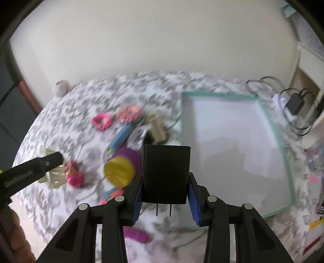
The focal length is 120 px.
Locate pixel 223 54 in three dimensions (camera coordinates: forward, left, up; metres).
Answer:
(0.345, -0.226, 0.333)

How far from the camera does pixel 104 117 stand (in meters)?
0.316

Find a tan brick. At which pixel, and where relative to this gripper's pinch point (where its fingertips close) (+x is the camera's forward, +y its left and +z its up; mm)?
(157, 129), offset (125, 16, 63)

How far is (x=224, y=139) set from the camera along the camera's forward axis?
0.775 ft

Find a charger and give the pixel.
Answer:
[293, 105]

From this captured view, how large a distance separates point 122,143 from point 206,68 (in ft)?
1.394

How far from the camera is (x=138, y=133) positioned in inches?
10.45

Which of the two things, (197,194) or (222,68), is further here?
(222,68)

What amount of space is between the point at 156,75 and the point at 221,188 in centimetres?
42.2

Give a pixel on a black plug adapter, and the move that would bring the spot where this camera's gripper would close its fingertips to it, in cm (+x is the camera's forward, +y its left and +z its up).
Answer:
(166, 162), offset (-2.7, -0.1, 2.1)

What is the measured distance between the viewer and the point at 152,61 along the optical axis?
1.428ft

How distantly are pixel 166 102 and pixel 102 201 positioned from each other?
27.4cm

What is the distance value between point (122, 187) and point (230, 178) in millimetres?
179

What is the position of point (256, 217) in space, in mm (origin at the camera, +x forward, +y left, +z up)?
(50, -56, -45)

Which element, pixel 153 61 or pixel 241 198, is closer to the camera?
pixel 241 198

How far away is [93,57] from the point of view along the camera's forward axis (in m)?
0.439

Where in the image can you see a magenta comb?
(135, 235)

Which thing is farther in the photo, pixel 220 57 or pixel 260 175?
pixel 220 57

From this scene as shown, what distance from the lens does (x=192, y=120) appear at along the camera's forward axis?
10.72 inches

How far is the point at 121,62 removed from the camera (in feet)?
1.491

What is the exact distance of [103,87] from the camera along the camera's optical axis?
435 mm
